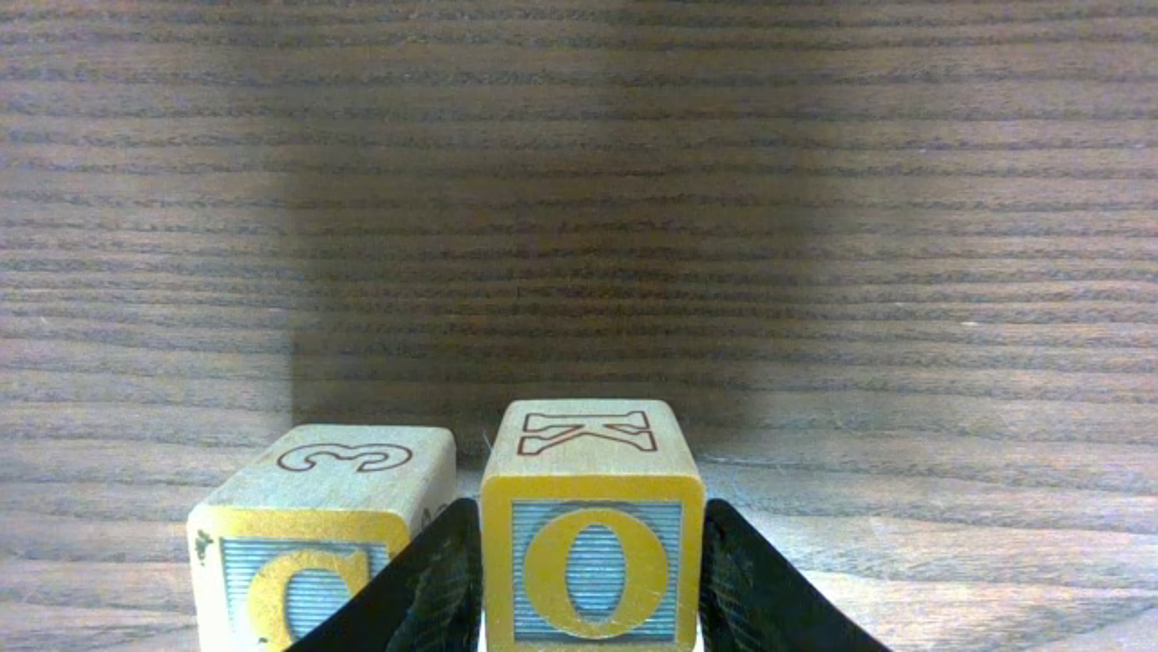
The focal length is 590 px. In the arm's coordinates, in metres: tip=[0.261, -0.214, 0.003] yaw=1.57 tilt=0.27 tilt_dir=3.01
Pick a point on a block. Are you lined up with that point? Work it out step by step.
Block: pixel (299, 527)
Spot straight below the gripper: (576, 535)
Error right in the picture ≈ -0.037 m
Error up in the picture ≈ 0.009 m
Picture right, in the arm's axes = (cos(yaw), sin(yaw)) = (cos(1.57), sin(1.57)) = (0.001, 1.000)
Picture up, in the arm's axes = (-sin(yaw), cos(yaw)) = (-1.000, 0.001)
Move = error right × picture right + error up × picture up = -0.037 × (0.001, 1.000) + 0.009 × (-1.000, 0.001) = (-0.009, -0.037) m
New position = tip + move = (0.261, -0.214) + (-0.009, -0.037) = (0.252, -0.251) m
Distance to move = √((-0.009)² + (-0.037)²) = 0.038 m
Lined up (within 0.02 m)? 0.038 ≥ 0.02, so no
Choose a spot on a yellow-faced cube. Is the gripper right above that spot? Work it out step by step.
Yellow-faced cube: pixel (592, 486)
Spot straight below the gripper: (576, 535)
Error right in the picture ≈ 0.001 m
Error up in the picture ≈ 0.016 m
Picture right, in the arm's axes = (cos(yaw), sin(yaw)) = (cos(1.57), sin(1.57)) = (0.001, 1.000)
Picture up, in the arm's axes = (-sin(yaw), cos(yaw)) = (-1.000, 0.001)
Move = error right × picture right + error up × picture up = 0.001 × (0.001, 1.000) + 0.016 × (-1.000, 0.001) = (-0.016, 0.001) m
New position = tip + move = (0.261, -0.214) + (-0.016, 0.001) = (0.245, -0.213) m
Distance to move = √((-0.016)² + 0.001²) = 0.016 m
Lined up (within 0.02 m)? 0.016 < 0.02, so yes
